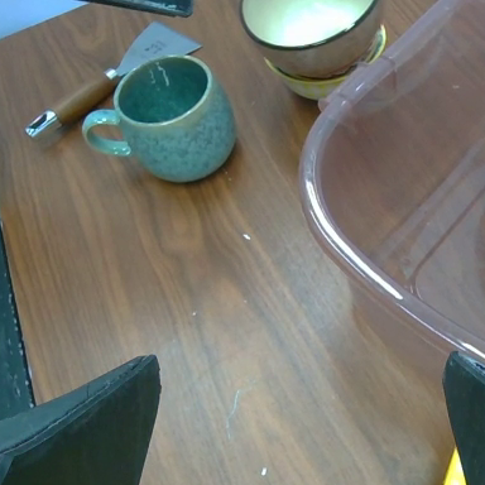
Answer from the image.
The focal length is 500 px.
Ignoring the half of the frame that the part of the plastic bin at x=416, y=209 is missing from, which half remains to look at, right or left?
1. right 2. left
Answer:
1
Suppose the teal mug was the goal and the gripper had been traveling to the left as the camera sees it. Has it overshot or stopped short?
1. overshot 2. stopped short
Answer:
2
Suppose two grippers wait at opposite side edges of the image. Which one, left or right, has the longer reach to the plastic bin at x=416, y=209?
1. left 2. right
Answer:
1
